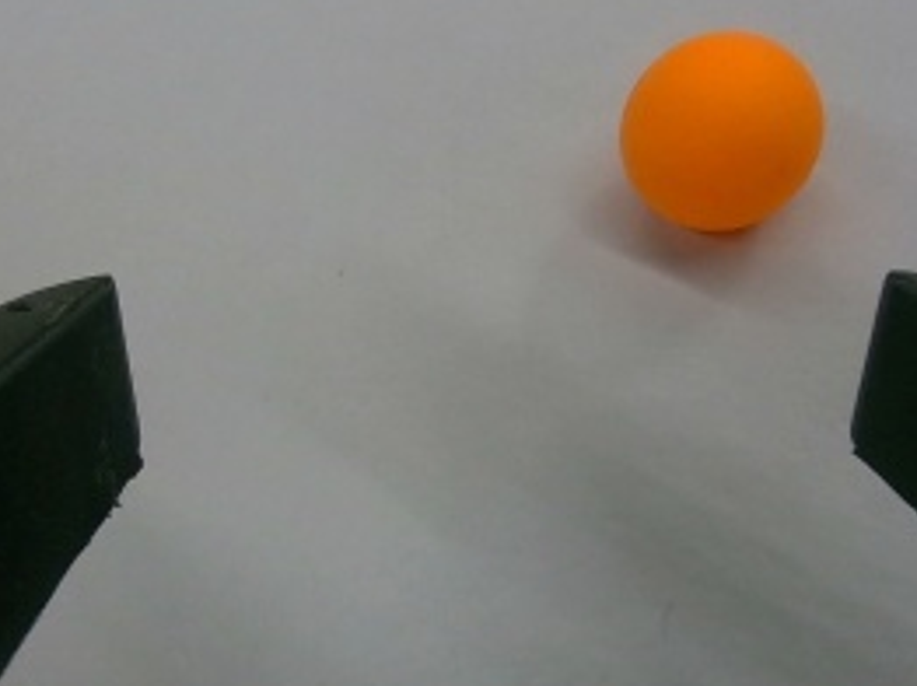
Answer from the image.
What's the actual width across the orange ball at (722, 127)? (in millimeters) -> That'd be about 39 mm.
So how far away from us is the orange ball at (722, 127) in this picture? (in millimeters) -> Close to 147 mm.
